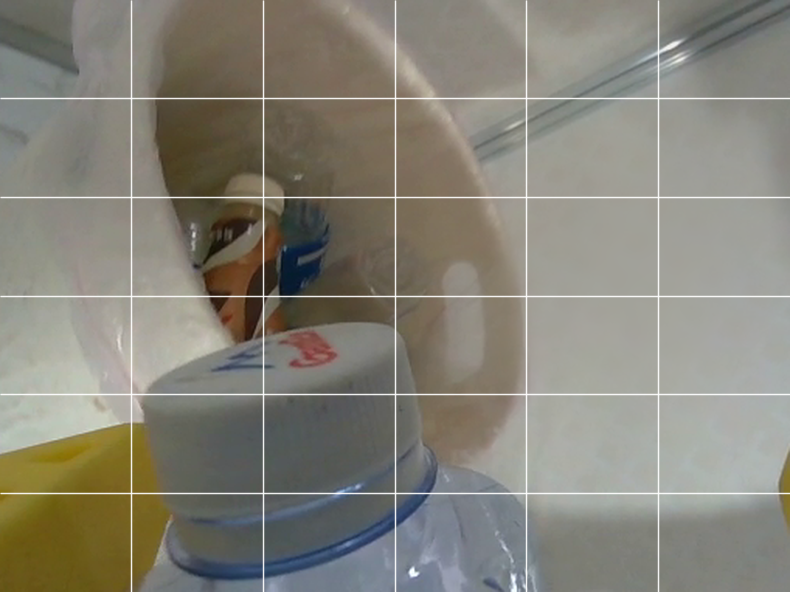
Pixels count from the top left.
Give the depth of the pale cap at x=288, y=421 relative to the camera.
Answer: Looks like 7.9 cm.
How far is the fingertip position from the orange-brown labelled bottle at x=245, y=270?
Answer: The fingertips are 25.1 cm from the orange-brown labelled bottle at x=245, y=270.
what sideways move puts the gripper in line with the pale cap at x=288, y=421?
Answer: That's 2.5 cm left.
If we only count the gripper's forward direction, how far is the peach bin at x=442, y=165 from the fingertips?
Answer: About 33.0 cm, forward only.
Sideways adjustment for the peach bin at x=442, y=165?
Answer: 2.6 cm left, approximately.
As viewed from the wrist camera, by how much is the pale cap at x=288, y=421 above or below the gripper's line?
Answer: 1.7 cm up.
